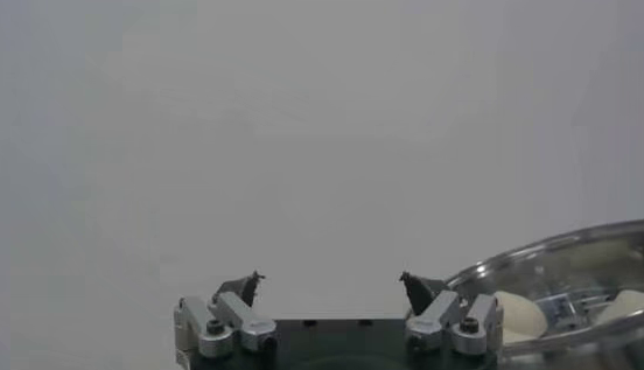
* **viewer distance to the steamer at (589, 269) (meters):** 0.472
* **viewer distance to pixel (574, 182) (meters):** 0.752
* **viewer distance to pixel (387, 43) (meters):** 0.729
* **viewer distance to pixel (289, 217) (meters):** 0.679
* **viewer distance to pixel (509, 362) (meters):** 0.283
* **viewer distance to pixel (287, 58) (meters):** 0.701
